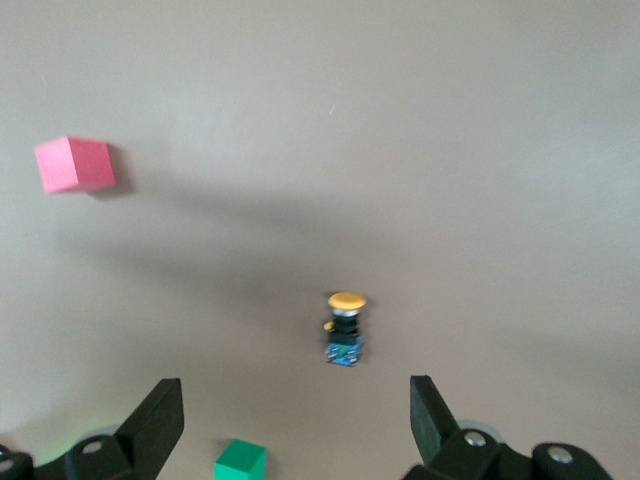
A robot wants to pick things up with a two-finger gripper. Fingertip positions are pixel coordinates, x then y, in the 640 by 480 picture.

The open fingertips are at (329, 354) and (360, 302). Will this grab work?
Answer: No

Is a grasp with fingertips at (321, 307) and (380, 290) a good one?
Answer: Yes

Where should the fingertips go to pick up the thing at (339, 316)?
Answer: [[319, 321], [371, 330]]

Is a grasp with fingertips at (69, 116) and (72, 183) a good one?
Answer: No

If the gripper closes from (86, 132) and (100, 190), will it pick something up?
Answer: Yes

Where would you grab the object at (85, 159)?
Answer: [[73, 136], [78, 198]]

